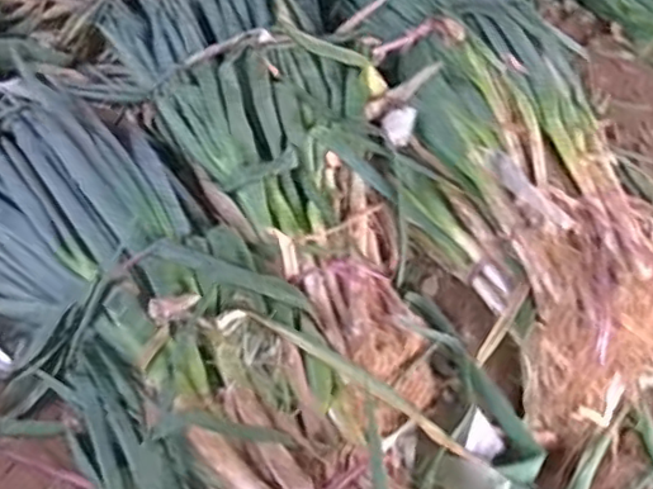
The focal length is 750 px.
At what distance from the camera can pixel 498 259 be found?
109.3 cm

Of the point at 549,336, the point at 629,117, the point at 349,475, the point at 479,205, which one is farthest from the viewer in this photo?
the point at 629,117

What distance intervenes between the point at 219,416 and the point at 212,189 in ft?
1.341

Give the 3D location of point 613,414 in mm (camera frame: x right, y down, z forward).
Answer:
(390, 232, 1008)

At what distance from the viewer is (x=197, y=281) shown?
97.4cm

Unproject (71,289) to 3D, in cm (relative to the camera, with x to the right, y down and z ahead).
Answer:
(-34.4, 6.1, 102.5)

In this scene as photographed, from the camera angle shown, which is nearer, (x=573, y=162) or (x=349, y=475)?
(x=349, y=475)

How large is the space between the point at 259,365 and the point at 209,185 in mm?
356

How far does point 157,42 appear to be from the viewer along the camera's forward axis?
1.372 meters

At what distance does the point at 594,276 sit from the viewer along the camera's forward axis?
999 mm

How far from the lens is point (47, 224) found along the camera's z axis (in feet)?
3.560

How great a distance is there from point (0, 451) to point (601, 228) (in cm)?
84.1

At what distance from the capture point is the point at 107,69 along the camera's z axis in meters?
1.514

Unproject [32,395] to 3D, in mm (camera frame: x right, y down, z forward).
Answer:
(-387, 199, 1001)

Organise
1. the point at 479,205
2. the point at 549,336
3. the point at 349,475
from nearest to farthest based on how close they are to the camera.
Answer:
the point at 349,475 < the point at 549,336 < the point at 479,205

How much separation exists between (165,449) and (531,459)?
0.464 m

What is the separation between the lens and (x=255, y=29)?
131.5cm

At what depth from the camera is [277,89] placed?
121.9cm

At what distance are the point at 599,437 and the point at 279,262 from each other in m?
0.492

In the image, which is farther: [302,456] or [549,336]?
[549,336]

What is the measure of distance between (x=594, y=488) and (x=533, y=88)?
1.921ft

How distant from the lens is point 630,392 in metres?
1.028

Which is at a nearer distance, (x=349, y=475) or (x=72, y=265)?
(x=349, y=475)
